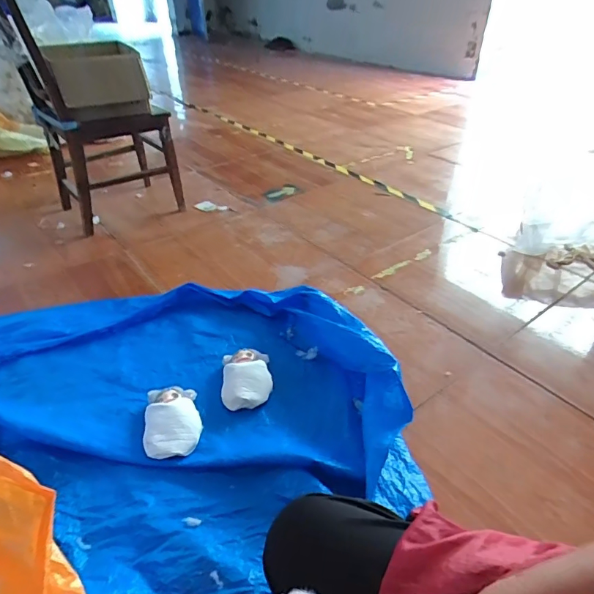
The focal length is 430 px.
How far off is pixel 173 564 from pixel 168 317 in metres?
0.695

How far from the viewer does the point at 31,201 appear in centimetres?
202.6

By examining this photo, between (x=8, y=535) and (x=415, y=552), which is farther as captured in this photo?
(x=8, y=535)

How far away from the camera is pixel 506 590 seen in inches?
13.01

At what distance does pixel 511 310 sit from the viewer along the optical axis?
4.618ft

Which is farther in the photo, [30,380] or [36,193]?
[36,193]

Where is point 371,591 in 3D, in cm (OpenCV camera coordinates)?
(7.8, 30.5, 42.4)

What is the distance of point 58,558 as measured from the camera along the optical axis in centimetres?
58.0

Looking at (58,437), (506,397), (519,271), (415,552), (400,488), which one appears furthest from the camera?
(519,271)

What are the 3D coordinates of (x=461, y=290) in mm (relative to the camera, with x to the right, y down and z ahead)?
(550, -21, 1415)

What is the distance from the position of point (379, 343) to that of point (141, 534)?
2.071ft

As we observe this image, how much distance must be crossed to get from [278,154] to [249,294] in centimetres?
117.4

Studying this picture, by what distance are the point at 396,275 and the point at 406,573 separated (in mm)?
1157

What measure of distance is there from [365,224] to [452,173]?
2.897 ft

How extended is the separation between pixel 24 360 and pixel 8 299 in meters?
0.322

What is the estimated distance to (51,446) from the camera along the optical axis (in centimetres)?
90.9

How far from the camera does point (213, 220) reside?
5.513 ft

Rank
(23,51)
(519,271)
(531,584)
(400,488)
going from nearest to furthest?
(531,584), (400,488), (23,51), (519,271)

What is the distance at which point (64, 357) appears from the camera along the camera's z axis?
1.152 meters

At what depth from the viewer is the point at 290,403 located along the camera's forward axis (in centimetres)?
106.0

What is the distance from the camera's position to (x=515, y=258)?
160.3cm

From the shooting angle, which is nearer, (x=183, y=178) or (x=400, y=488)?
(x=400, y=488)

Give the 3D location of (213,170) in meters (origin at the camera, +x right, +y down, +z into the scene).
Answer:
(-0.400, -0.608, 2.104)
